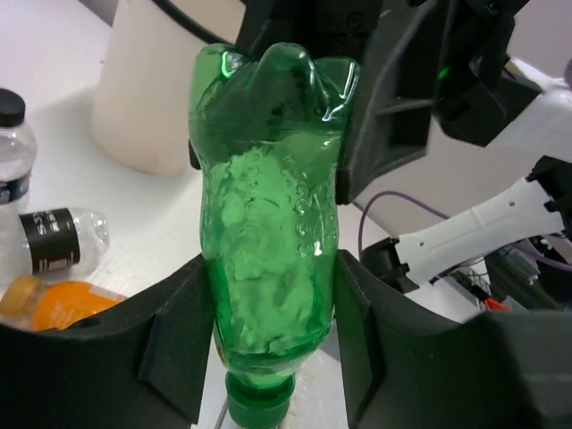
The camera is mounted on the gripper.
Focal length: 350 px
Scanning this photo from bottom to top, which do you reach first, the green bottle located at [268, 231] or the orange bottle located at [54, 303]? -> the orange bottle
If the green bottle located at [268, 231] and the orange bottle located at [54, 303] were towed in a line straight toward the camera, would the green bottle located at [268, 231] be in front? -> yes
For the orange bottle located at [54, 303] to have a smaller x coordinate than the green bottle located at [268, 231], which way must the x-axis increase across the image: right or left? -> right
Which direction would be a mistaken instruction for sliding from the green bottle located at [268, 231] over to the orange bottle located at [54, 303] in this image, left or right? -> right
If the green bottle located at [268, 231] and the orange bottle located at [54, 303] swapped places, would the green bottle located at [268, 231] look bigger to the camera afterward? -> no
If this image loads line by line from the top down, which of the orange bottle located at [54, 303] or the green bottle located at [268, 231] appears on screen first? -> the green bottle
